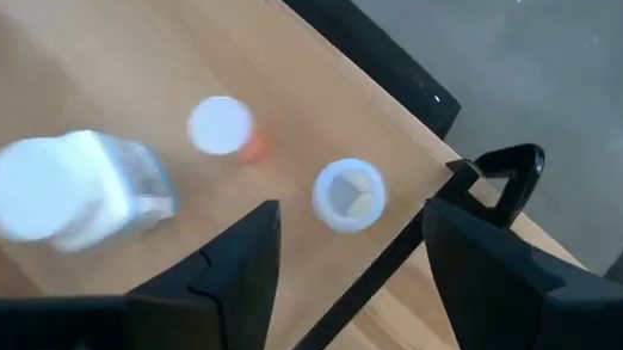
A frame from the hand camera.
**Question:** If a tag for the gripper must sit beside it facing away from the white bottle at pixel column 76, row 185, should it go on the gripper's left or right side?
**Answer:** right

**Question:** If the image were flipped top to bottom before planning, on which side, left or right, would the white bottle at pixel column 76, row 185 appear?
**Answer:** left

